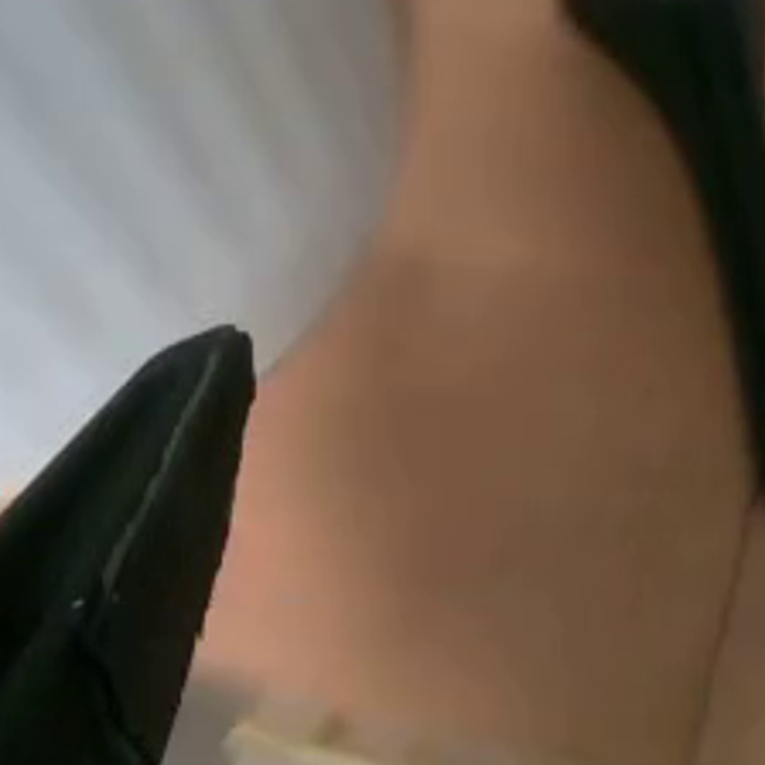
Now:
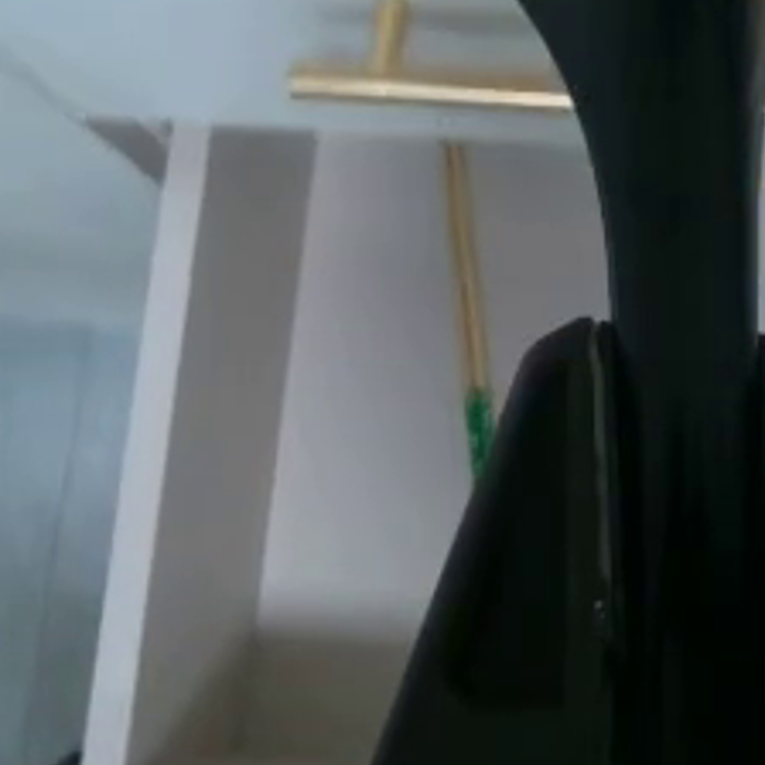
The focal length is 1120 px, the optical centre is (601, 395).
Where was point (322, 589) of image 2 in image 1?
out of view
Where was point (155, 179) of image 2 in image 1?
hidden
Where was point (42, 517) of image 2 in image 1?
out of view
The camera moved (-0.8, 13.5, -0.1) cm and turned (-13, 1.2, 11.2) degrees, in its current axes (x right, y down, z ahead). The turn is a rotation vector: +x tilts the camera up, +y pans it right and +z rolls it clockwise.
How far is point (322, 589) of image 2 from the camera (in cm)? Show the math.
Same point in image 1: out of view, so can't triangulate
Depth by eye ≈ 59.4 cm
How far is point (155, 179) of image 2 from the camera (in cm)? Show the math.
Same point in image 1: hidden, so can't triangulate
Depth by eye ≈ 51.7 cm
